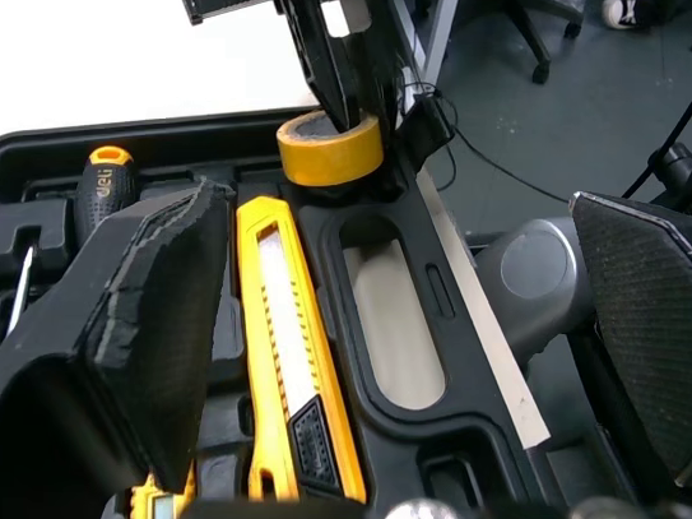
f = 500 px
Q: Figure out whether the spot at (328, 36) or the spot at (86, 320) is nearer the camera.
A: the spot at (86, 320)
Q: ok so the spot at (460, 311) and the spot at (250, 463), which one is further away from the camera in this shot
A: the spot at (460, 311)
